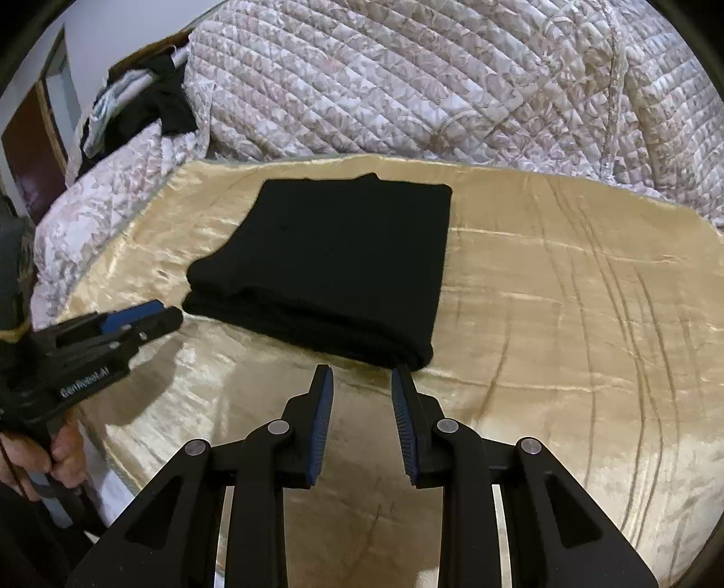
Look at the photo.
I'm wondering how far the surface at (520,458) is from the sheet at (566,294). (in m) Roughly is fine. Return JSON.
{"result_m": 0.16}
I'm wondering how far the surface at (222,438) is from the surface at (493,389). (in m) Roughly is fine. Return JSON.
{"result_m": 0.16}
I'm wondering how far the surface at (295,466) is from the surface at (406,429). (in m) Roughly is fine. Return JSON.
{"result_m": 0.04}
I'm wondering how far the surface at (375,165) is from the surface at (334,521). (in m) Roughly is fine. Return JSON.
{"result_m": 0.39}
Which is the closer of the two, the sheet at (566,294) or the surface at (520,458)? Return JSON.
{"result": "surface at (520,458)"}
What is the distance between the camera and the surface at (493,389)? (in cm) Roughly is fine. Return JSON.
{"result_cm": 13}
